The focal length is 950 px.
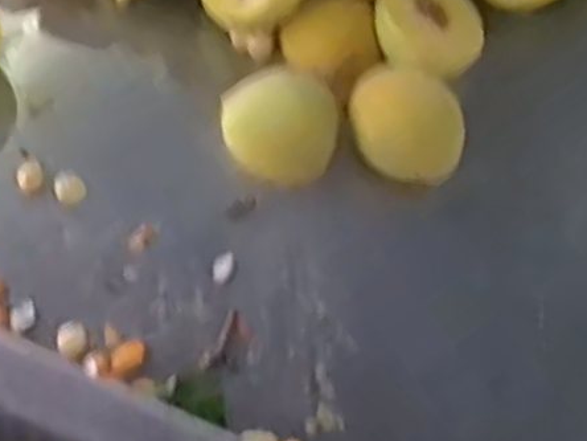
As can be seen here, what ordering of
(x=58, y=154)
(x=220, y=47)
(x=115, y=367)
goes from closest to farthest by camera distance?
(x=115, y=367) < (x=58, y=154) < (x=220, y=47)

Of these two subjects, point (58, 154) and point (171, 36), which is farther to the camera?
point (171, 36)

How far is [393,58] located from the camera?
493 millimetres

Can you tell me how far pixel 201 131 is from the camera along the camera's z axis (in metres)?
0.49

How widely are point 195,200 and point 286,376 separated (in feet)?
0.33

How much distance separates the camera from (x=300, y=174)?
481mm

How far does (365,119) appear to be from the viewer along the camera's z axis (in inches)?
18.75

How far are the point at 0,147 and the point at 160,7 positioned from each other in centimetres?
13.0

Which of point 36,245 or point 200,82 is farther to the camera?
point 200,82

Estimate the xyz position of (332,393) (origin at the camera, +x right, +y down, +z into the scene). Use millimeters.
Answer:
(18, 79, 432)

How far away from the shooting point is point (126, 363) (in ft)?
1.41

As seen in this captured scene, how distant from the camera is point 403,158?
478mm

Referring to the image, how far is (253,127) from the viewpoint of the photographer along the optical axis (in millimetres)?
479

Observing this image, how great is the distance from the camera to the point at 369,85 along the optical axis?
48.5 centimetres

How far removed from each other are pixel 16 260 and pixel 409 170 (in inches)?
7.82

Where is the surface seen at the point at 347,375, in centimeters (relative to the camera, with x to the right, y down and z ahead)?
(2.5, 7.2, 44.1)

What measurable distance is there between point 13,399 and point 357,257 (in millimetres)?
190

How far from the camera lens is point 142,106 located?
1.639 feet

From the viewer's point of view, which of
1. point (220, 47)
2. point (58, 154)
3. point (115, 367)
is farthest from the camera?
point (220, 47)

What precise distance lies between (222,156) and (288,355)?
0.11m

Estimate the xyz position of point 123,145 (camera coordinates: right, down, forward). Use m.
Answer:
(-0.087, -0.039, 0.483)

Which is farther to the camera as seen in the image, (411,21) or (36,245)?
(411,21)
